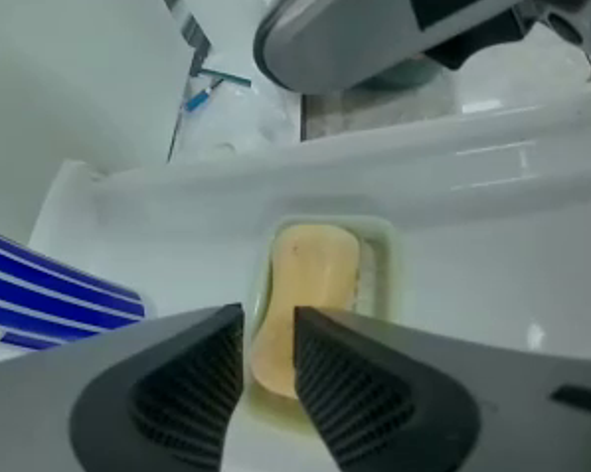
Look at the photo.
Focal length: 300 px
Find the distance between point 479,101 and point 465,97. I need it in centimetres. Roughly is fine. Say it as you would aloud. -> Six centimetres.
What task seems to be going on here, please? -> The gripper seems to be either picking up a bar of soap from its dish or putting it there.
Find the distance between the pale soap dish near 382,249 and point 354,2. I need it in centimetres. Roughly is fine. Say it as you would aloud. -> Fifteen centimetres.
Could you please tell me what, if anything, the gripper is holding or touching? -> The gripper's fingers are right over the item in the middle, but it isn't clear whether they are touching it.
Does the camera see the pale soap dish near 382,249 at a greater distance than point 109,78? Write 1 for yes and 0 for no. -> 0
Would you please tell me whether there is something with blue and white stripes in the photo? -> Yes, there is a blue and white striped object at the left side.
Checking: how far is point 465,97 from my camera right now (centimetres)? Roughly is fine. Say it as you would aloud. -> One hundred five centimetres.
